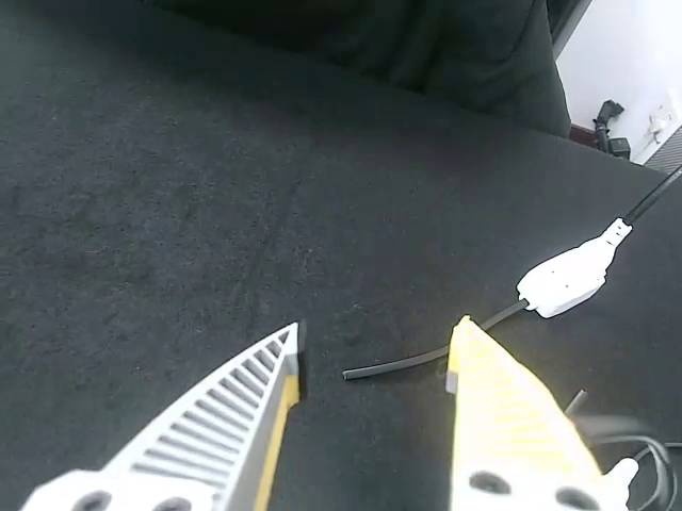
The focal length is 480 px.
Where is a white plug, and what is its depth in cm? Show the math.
Location: (567, 279)
Endpoints: (568, 250), (593, 293)
Apparent size = sqrt((593 - 568)**2 + (293 - 250)**2) = 50 px
Real size ~ 3.0 cm
Distance from the camera = focal length * real size / apparent size = 480 * 3.0 / 50 = 28.8 cm
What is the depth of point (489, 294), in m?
0.305
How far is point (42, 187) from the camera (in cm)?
29.1
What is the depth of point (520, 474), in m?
0.075
